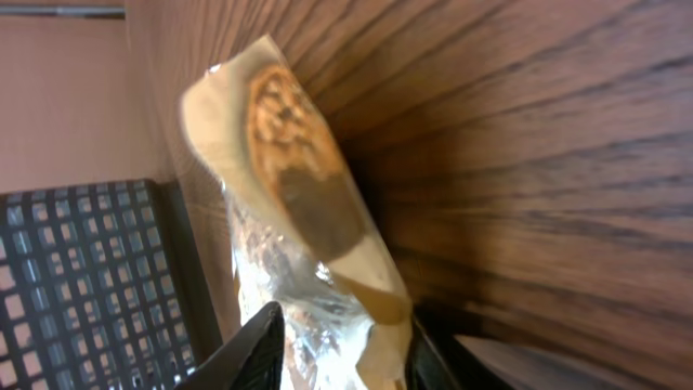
Estimate the true distance between the spot at x=512, y=283 and the spot at x=200, y=341. Report lengths in m.

I get 0.578 m.

i need the depth for the spot at x=200, y=341
Report lengths in m.

It's about 0.544 m away.

Find the depth of the spot at x=305, y=348. Report lengths in m.

Close to 0.116 m.

Find which of the spot at x=425, y=207 and the spot at x=541, y=206 lies farther from the camera.

The spot at x=425, y=207, I'd say.

In this picture, how far from the camera is the spot at x=511, y=173 (m)?

It's about 0.066 m away.

So how far away from us is the spot at x=445, y=126 in this picture (m)?

I'd say 0.076 m.

Camera-to-spot at x=512, y=283 range (m)?

Depth: 0.071 m.

